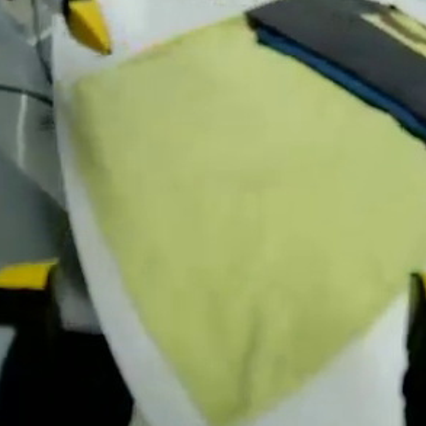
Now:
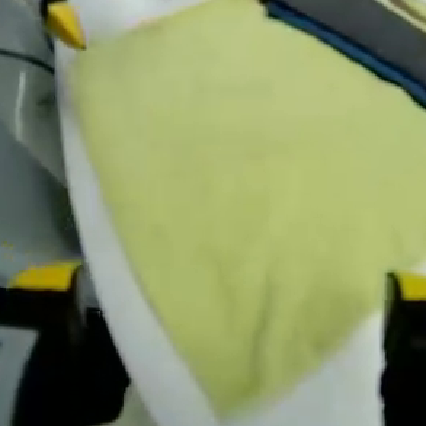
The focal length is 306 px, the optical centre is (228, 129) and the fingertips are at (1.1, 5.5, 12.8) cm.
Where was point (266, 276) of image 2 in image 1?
[256, 300]
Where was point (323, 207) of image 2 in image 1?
[311, 236]
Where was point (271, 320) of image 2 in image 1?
[261, 344]
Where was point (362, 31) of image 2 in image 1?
[351, 55]
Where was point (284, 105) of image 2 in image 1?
[272, 137]
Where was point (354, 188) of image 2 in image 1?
[340, 218]
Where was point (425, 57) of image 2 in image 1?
[413, 81]
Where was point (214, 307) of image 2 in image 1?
[207, 332]
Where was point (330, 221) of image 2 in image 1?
[318, 249]
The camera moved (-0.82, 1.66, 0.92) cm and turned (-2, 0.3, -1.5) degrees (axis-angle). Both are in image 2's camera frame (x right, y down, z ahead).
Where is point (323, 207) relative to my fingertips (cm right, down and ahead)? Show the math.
Match in image 1: (311, 236)
Lens distortion: too large to triangulate
Estimated depth ≈ 16.6 cm
Right of the camera ≈ 5.4 cm
Down from the camera ≈ 4.5 cm
Offset = (right, down, depth) − fingertips = (5.4, 4.5, 16.6) − (1.1, 5.5, 12.8) = (4.3, -1.0, 3.8) cm
Is that point where the fingertips would close? no
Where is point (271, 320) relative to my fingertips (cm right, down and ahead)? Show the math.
Match in image 1: (261, 344)
Lens distortion: too large to triangulate
Estimated depth ≈ 12.5 cm
Right of the camera ≈ 2.1 cm
Down from the camera ≈ 9.2 cm
Offset = (right, down, depth) − fingertips = (2.1, 9.2, 12.5) − (1.1, 5.5, 12.8) = (1.0, 3.7, -0.3) cm
Is that point where the fingertips would close? no
